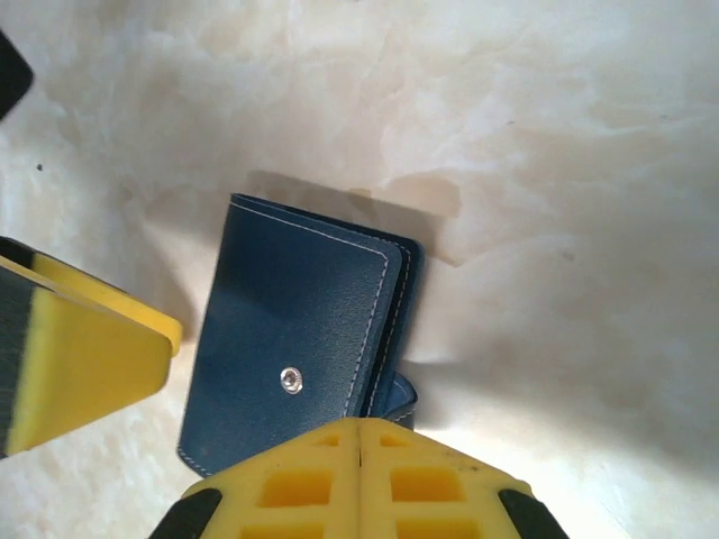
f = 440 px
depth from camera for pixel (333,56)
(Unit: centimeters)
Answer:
Maybe 15.6 cm.
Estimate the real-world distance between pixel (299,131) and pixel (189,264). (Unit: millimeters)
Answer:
Looks like 77 mm.
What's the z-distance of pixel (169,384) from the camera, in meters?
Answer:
0.201 m.
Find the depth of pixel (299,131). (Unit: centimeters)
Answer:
16.3 cm, roughly.
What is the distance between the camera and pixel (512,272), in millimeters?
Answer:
Approximately 126 mm.
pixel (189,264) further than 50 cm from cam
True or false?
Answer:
false
